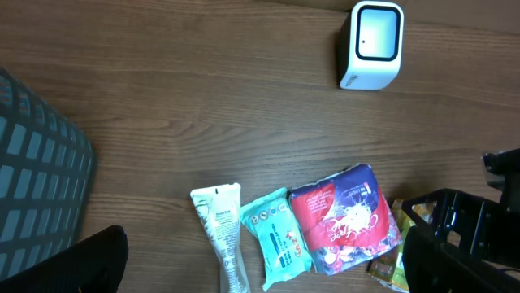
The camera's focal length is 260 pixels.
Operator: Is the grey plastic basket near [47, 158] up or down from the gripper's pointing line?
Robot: Down
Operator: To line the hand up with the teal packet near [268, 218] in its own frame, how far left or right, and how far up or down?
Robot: Right by 1.1 centimetres / down by 19.0 centimetres
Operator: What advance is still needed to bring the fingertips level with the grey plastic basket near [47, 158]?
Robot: 17.3 centimetres
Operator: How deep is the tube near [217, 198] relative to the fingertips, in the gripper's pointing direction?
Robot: 23.3 centimetres
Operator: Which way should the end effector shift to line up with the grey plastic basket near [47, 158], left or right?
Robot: Left
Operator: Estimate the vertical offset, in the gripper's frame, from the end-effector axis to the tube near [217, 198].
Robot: Down by 15.8 centimetres
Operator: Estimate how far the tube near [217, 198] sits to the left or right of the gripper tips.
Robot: Left by 6.2 centimetres
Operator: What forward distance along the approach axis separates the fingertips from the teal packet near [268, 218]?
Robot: 23.0 centimetres
